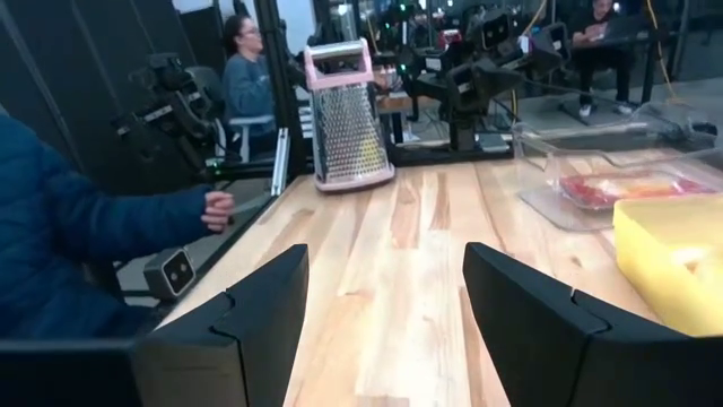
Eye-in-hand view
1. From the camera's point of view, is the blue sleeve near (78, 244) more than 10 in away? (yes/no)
yes
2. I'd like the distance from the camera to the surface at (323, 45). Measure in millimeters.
627 mm
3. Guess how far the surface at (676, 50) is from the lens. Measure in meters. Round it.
3.79 m
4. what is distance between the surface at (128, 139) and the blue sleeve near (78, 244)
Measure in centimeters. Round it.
30 cm
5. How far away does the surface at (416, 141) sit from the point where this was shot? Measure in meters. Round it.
0.86 m
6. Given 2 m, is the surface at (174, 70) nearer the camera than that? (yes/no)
yes
